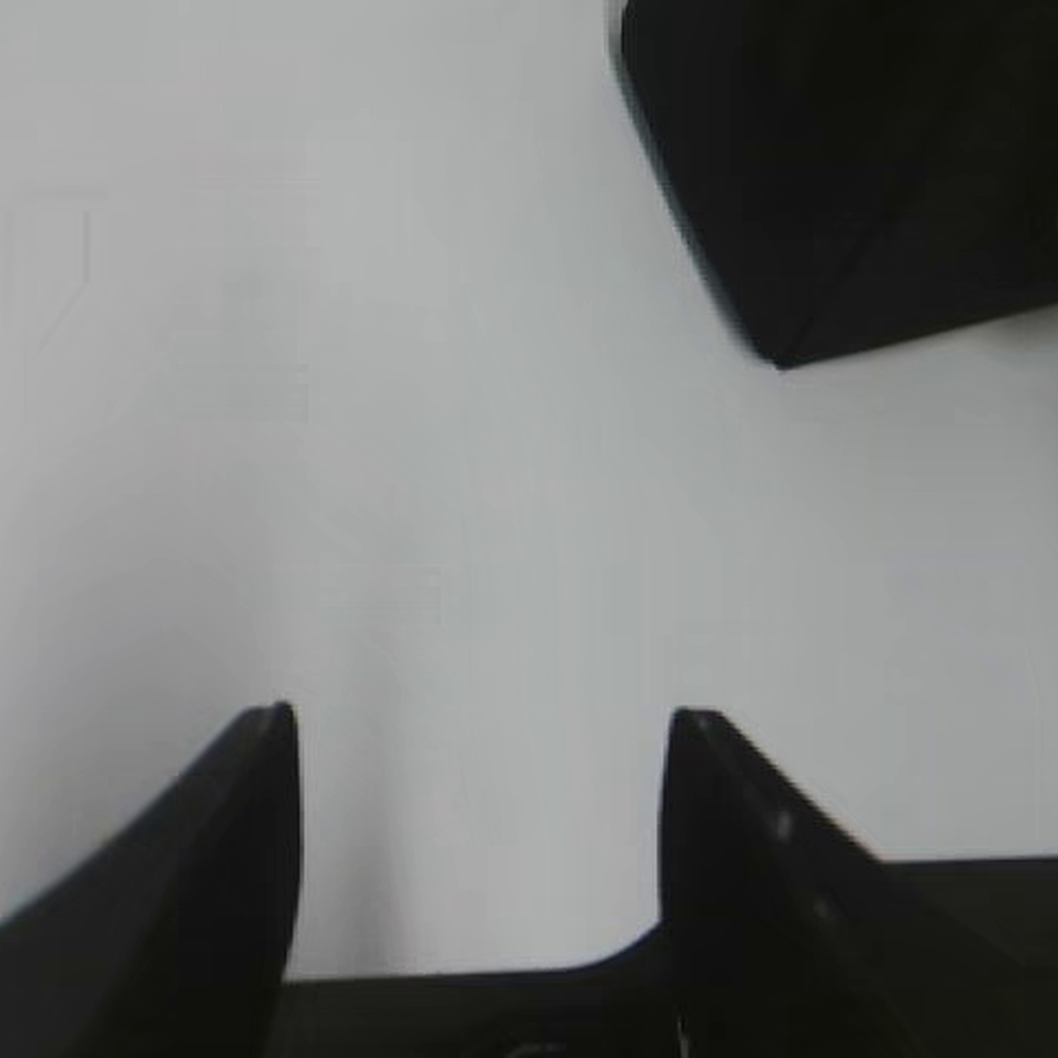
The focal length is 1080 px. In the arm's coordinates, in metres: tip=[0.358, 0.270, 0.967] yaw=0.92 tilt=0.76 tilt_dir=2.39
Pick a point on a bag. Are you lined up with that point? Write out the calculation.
Bag: pixel (858, 179)
Where the gripper would land, going straight down: (405, 889)
Error right in the picture ~ 0.112 m
Error up in the picture ~ 0.175 m
Picture right, in the arm's axes = (cos(yaw), sin(yaw)) = (cos(0.92), sin(0.92)) = (0.606, 0.796)
Picture up, in the arm's axes = (-sin(yaw), cos(yaw)) = (-0.796, 0.606)
Move = error right * picture right + error up * picture up = 0.112 * (0.606, 0.796) + 0.175 * (-0.796, 0.606) = (-0.071, 0.195) m
Goal = tip + move = (0.358, 0.270) + (-0.071, 0.195) = (0.287, 0.465) m
Length of the move = sqrt((-0.071)**2 + 0.195**2) = 0.208 m
Lined up (within 0.02 m)? 0.208 >= 0.02, so no
